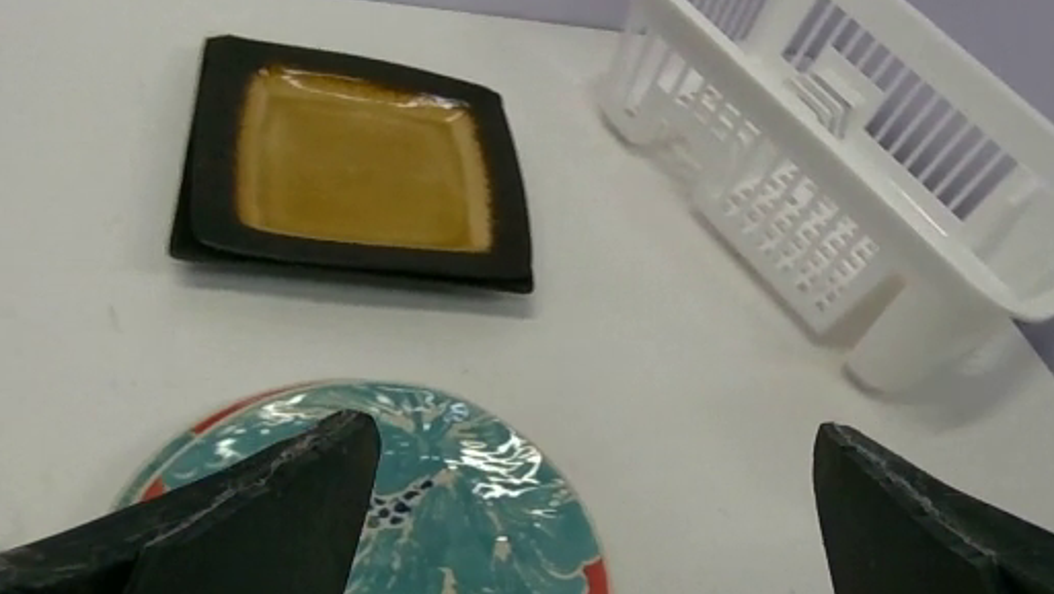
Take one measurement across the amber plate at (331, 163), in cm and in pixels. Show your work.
Physical span ≈ 20.1 cm
Opposite edges: (189, 147), (521, 177)
Apparent span = √((521 − 189)² + (177 − 147)²) = 333 px
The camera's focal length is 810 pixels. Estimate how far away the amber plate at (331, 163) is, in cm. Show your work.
Depth = focal length × physical span ÷ apparent span = 810 × 20.1 ÷ 333 = 48.9 cm
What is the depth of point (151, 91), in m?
0.52
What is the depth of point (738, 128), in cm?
57.2
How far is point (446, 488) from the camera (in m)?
0.40
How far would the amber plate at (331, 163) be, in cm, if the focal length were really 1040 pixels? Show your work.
Depth = focal length × physical span ÷ apparent span = 1040 × 20.1 ÷ 333 = 62.8 cm
